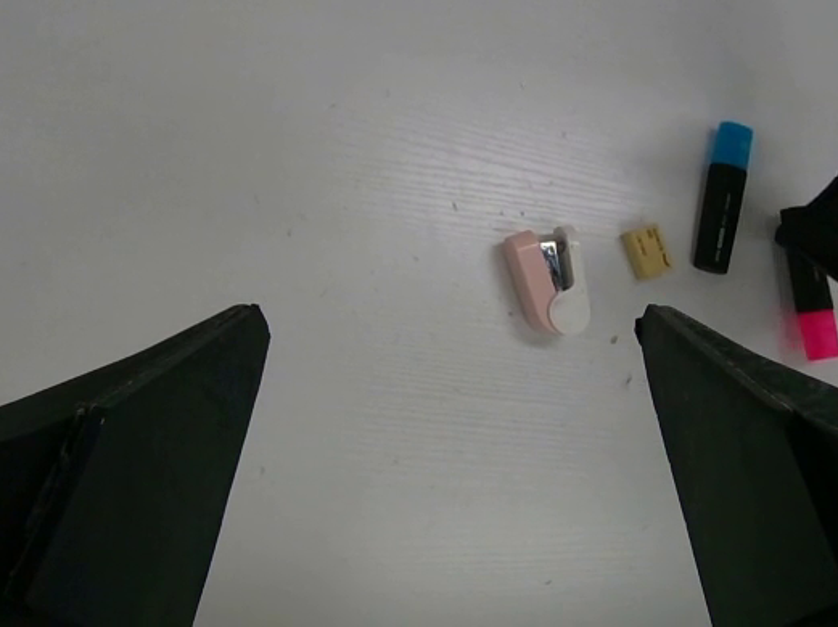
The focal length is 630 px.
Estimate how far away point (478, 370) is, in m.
0.370
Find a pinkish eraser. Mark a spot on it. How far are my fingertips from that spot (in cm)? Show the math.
Where the fingertips would meet: at (452, 318), depth ~ 14.9 cm
Pinkish eraser: at (821, 341), depth ~ 41.9 cm
Forward = object depth - fingertip depth = 41.9 - 14.9 = 27.0 cm
Right of the fingertips ~ 23.6 cm
Down from the fingertips ~ 4.5 cm
Straight-line distance = sqrt(forward**2 + right**2 + down**2) = sqrt(27.0**2 + 23.6**2 + 4.5**2) = 36.1 cm
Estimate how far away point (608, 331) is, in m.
0.397
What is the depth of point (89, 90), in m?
0.334
